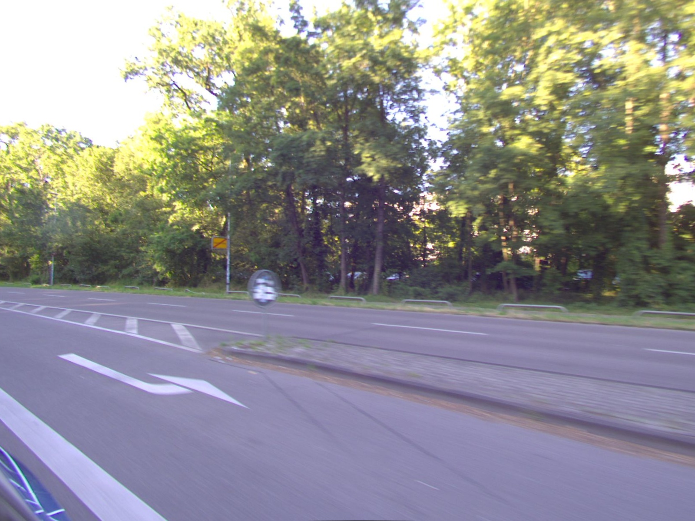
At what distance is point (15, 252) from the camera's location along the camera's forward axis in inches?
1975

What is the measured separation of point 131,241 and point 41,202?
9450 mm

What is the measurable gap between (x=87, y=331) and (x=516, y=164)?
514 inches

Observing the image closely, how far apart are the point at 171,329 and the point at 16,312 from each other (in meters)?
10.1

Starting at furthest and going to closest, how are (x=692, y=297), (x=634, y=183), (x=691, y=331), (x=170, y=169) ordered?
(x=170, y=169) → (x=692, y=297) → (x=634, y=183) → (x=691, y=331)

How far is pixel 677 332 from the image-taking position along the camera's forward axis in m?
8.99

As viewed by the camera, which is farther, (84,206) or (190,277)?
(84,206)

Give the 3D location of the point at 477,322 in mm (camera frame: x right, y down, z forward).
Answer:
(3437, 1596, 11284)

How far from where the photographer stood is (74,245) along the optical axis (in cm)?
3759

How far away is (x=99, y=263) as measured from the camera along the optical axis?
3869 cm

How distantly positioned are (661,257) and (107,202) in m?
50.3

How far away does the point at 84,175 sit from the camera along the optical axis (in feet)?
161

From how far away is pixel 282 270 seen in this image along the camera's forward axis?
30.1 m

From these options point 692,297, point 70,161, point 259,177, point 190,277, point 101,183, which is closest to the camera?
point 692,297

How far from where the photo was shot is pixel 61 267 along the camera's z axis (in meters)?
43.3

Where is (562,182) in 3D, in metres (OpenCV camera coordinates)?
(8.01, -2.82, 15.84)

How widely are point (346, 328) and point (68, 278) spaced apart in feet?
132

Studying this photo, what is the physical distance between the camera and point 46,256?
41.2 metres

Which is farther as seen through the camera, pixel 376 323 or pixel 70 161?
pixel 70 161

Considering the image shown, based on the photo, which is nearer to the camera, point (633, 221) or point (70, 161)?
point (633, 221)

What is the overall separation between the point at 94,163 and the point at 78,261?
1343 centimetres

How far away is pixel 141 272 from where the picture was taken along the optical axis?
35.7 meters

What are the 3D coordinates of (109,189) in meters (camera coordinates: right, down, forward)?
(-24.72, -7.26, 46.18)
